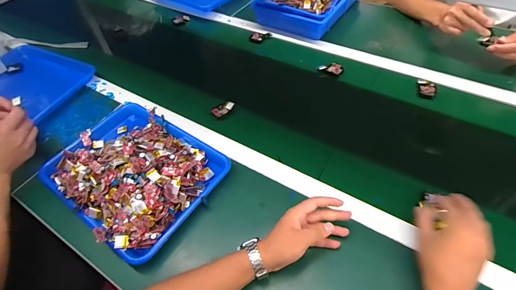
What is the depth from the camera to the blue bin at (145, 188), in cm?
58.3
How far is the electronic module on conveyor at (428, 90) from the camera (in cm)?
70.0
